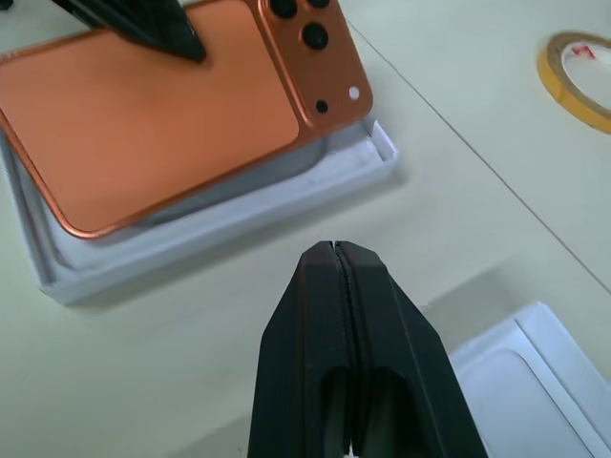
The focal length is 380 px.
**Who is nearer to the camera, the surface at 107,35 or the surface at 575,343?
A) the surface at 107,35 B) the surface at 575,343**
A) the surface at 107,35

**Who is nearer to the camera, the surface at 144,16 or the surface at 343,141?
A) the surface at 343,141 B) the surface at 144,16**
B) the surface at 144,16

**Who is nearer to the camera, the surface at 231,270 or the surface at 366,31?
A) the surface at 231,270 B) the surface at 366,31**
A) the surface at 231,270

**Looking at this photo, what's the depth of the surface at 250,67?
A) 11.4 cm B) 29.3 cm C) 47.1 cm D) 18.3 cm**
D) 18.3 cm

